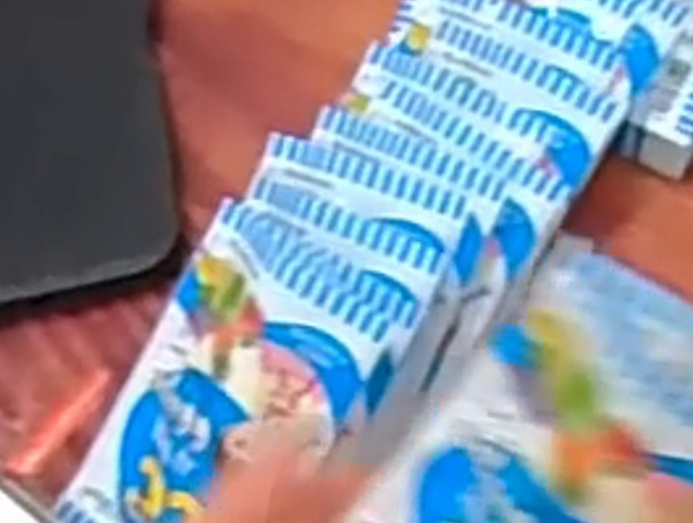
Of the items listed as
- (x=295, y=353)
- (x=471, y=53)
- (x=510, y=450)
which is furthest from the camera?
(x=471, y=53)

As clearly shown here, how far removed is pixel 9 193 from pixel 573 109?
0.583ft

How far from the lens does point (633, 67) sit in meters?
0.44

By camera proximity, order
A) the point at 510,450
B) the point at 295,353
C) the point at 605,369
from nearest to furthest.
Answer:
the point at 605,369
the point at 510,450
the point at 295,353

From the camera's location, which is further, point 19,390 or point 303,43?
point 303,43

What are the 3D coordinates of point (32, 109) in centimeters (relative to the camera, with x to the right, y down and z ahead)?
(-10.1, -5.0, 49.0)

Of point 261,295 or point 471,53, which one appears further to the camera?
point 471,53

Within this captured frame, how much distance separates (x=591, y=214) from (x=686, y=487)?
212 millimetres

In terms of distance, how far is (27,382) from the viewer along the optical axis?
1.492ft

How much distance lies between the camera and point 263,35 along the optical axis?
0.51m

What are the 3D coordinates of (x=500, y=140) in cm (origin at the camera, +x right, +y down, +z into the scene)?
(4.4, -3.5, 42.9)

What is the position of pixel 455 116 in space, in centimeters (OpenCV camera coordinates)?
(3.2, -4.2, 43.3)

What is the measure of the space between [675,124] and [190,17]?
0.17 meters

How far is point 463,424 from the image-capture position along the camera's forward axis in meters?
0.28

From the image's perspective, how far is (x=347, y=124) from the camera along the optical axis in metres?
0.44

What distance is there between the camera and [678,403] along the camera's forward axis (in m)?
0.24

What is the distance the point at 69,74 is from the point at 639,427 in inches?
11.85

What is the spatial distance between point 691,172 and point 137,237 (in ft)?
0.57

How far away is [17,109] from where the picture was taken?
49.1cm

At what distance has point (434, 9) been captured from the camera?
45.6 cm

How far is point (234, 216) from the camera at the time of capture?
1.338ft

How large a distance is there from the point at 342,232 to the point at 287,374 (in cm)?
4.4

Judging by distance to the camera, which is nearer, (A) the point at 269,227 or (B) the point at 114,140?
(A) the point at 269,227
